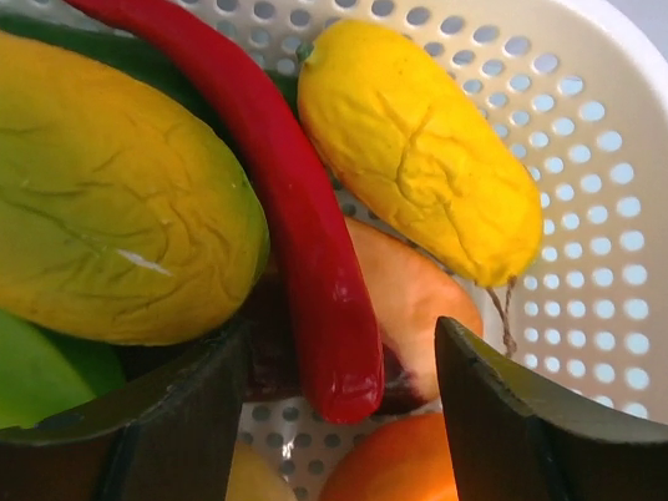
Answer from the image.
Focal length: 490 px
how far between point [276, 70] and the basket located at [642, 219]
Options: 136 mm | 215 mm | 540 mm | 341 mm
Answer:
136 mm
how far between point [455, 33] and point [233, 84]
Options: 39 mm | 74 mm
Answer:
74 mm
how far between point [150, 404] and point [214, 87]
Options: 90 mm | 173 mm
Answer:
90 mm
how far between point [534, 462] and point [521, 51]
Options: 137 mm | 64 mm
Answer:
137 mm
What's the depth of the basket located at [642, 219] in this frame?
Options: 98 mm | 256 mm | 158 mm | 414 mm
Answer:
158 mm
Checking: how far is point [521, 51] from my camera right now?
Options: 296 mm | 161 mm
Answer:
161 mm
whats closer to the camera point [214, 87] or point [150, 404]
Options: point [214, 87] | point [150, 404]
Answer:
point [150, 404]
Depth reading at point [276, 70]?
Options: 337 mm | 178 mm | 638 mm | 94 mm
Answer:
178 mm
